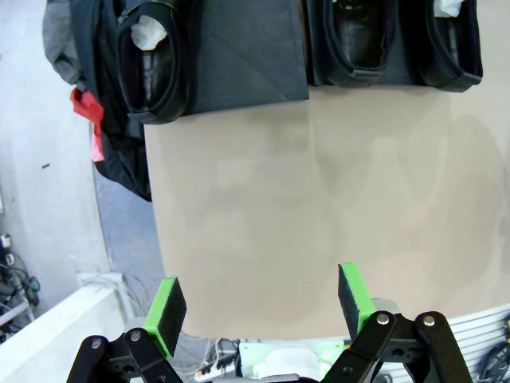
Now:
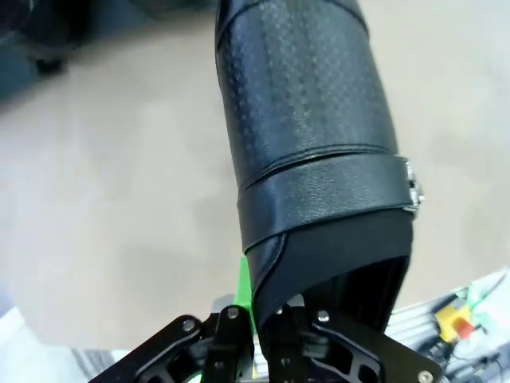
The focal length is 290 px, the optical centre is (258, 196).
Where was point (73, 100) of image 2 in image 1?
[310, 117]
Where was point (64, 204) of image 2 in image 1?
[284, 206]
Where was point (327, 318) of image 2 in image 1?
on the gripper
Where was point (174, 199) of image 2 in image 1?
[385, 211]
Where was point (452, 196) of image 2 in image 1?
out of view
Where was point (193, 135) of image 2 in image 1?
[408, 165]
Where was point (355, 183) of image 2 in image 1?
out of view
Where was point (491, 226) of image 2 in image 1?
out of view
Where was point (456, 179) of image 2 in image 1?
out of view
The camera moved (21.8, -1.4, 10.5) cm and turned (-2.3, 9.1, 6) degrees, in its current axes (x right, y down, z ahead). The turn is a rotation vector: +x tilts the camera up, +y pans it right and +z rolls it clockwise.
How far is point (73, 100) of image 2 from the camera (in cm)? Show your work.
Same point in image 1: (310, 117)
Lens distortion: too large to triangulate
Estimated depth ≈ 28.3 cm
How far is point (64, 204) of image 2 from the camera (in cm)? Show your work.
Same point in image 1: (284, 206)
Lens distortion: too large to triangulate
Estimated depth ≈ 31.3 cm
